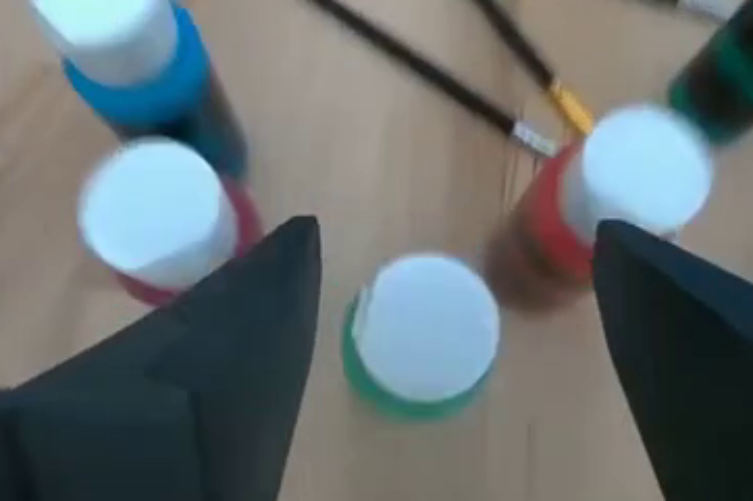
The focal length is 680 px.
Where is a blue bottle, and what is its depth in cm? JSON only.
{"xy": [121, 32], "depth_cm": 14.2}
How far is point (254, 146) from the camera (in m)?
0.239
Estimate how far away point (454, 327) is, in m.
0.123
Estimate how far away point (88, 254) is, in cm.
22.2
